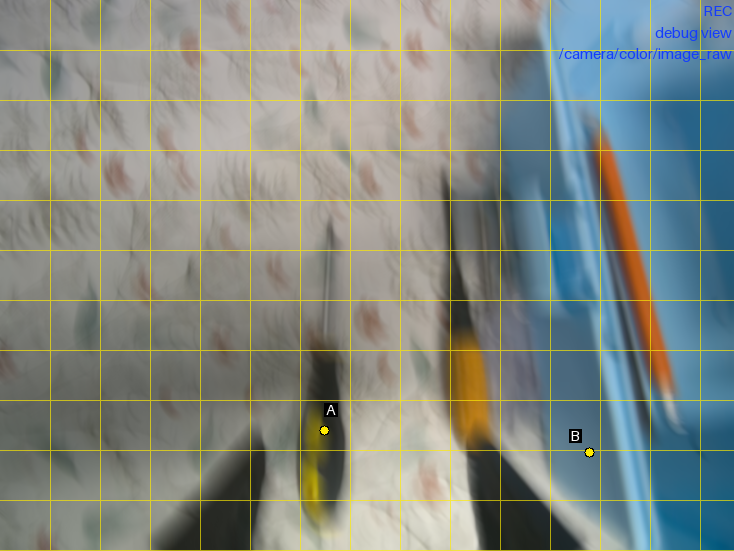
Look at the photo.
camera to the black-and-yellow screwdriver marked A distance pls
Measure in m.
0.166 meters
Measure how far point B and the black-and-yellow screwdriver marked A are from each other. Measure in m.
0.130 meters
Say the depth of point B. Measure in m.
0.145 meters
